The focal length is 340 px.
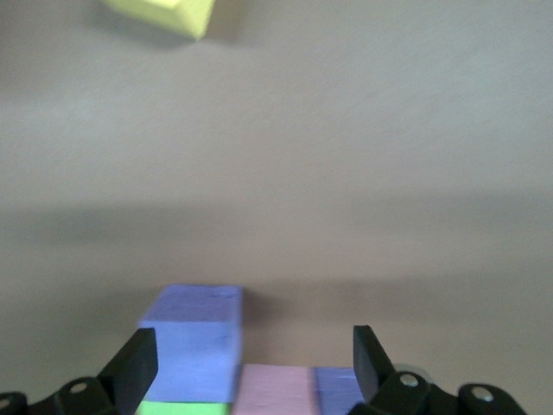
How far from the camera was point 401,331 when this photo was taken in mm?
281

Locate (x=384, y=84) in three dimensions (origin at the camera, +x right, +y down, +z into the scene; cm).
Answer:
(7.8, -9.2, 24.6)

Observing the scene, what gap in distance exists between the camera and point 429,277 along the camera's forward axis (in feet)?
0.893

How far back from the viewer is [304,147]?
25.5 cm

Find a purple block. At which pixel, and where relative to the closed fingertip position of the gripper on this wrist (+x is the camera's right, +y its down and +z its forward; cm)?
(196, 341), offset (-4.5, 3.0, 6.2)

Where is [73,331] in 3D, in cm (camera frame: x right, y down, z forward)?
(-17.8, 10.6, 28.6)

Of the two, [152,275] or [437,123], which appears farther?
[152,275]

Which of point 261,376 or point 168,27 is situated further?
point 261,376

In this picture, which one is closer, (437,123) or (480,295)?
(437,123)

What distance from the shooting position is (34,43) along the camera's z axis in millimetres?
244

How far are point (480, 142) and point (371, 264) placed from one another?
0.413ft

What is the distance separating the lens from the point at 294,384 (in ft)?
0.868

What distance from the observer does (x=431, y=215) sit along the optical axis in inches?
10.35

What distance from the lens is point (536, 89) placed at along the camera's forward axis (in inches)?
9.64

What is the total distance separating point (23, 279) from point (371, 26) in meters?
0.342

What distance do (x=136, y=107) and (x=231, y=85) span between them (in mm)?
74

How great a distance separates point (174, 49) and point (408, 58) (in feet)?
0.563

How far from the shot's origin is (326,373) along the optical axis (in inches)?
11.02
